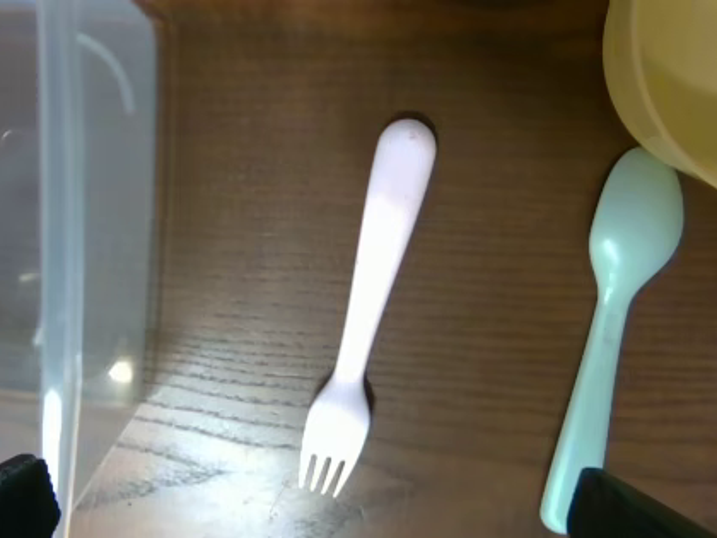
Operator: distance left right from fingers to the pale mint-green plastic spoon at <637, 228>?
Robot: 12.2 centimetres right
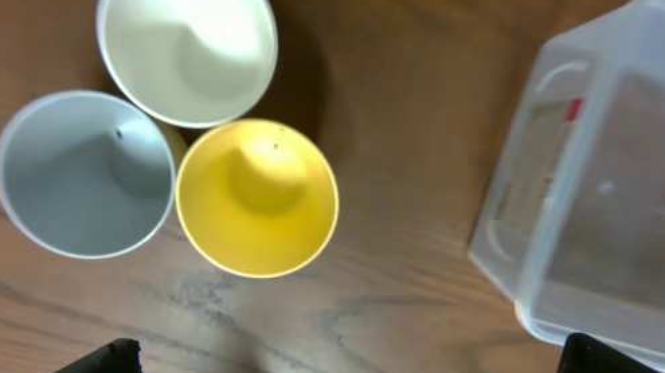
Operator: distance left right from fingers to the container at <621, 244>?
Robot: 21.3 centimetres right
